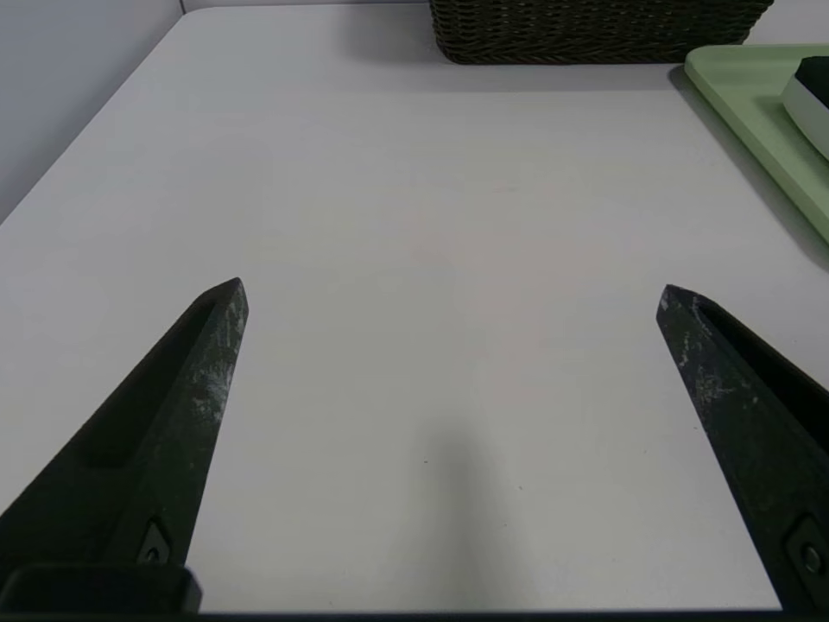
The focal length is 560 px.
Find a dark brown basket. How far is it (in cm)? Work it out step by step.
Location: (492, 31)
Edge pixels: (434, 31), (749, 31)
Size in pixels = 749 - 434 = 315 px
Real size ~ 23.3 cm
Distance from the camera = focal length * real size / size in pixels = 560 * 23.3 / 315 = 41.4 cm
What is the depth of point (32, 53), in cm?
34.1
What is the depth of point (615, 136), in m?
0.35
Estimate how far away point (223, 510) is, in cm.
18.1
